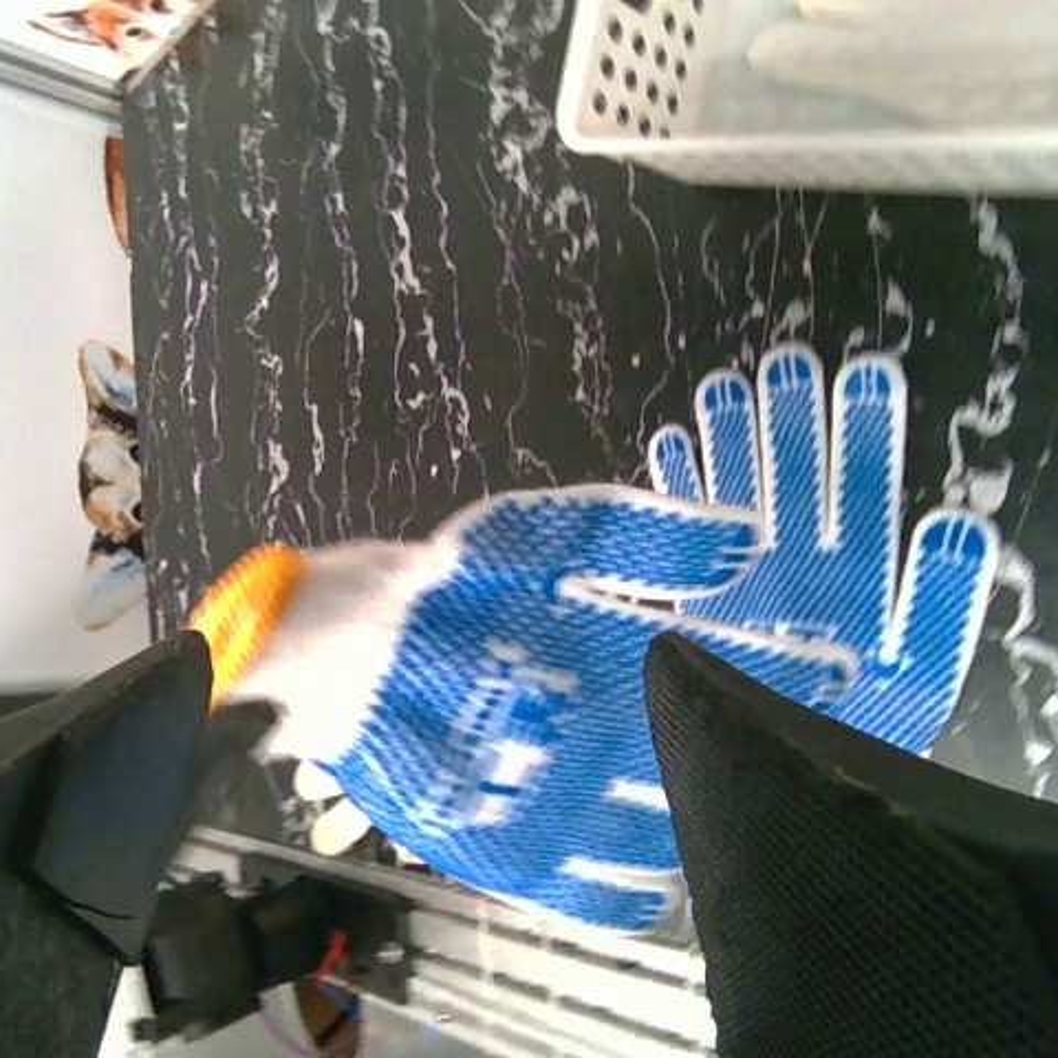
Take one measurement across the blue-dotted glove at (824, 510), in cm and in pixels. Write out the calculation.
Actual size ≈ 14.6 cm
Edges: (697, 422), (981, 619)
Size in pixels = √((981 - 697)² + (619 - 422)²) = 346 px
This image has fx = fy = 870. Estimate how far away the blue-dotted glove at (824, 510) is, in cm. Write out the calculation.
Depth = focal length × actual size / size in pixels = 870 × 14.6 / 346 = 36.7 cm
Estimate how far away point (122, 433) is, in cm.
90.2
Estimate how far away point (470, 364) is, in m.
0.521
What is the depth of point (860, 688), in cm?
35.5
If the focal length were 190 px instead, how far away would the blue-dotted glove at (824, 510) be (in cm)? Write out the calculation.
Depth = focal length × actual size / size in pixels = 190 × 14.6 / 346 = 8.0 cm
